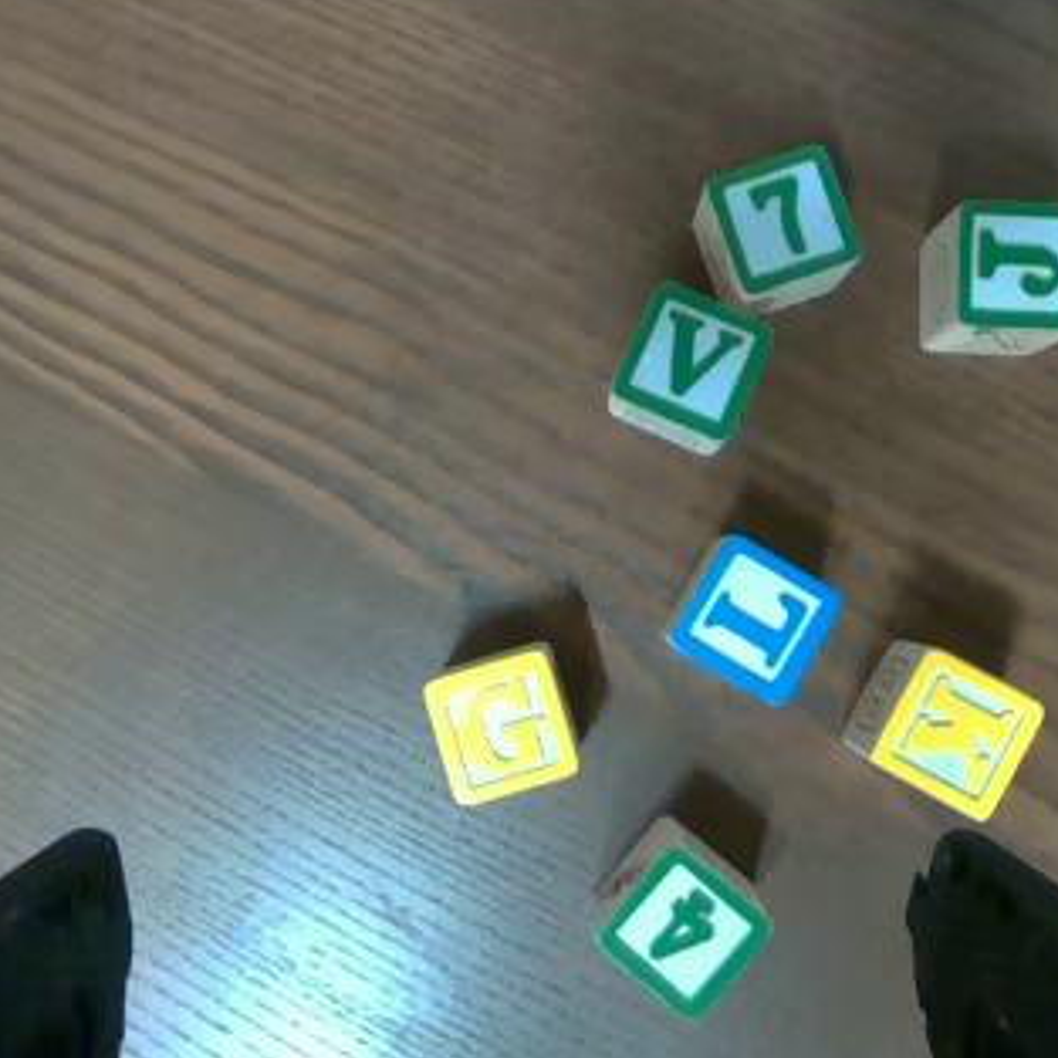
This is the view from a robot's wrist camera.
> Rotate this picture by 180°. Which side is the yellow block at x=498, y=714 on relative to the cube at x=768, y=221, right or left?
A. left B. right
B. right
> If the photo is flipped horizontally, on which side of the yellow block at x=498, y=714 would the cube at x=768, y=221 appear: right or left?
A. right B. left
B. left
